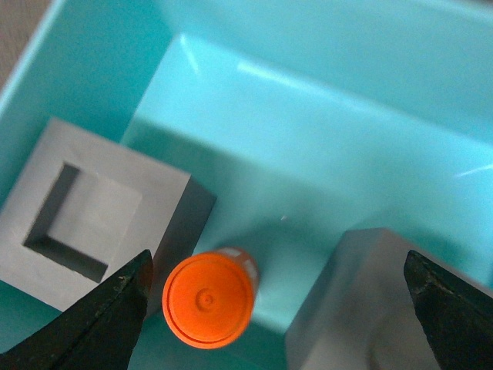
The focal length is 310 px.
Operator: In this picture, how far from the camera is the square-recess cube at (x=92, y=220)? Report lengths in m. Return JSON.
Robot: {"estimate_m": 0.175}
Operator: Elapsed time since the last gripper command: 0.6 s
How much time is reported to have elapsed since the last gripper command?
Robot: 0.6 s
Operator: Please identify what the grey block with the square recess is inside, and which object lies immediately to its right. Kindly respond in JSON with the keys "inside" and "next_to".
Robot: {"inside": "teal container", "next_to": "orange cylindrical object"}
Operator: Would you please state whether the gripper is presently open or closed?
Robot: The gripper is open.
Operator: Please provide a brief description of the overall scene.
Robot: A teal container holds a grey block with a square recess, an orange cylindrical object with a small central hole, and another grey object at the lower right. Two dark gripper fingers enter the view from the lower left and lower right corners. Parts of the image are somewhat out of focus.
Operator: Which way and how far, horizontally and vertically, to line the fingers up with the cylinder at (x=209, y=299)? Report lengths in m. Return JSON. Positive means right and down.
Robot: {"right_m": -0.026, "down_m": 0.051}
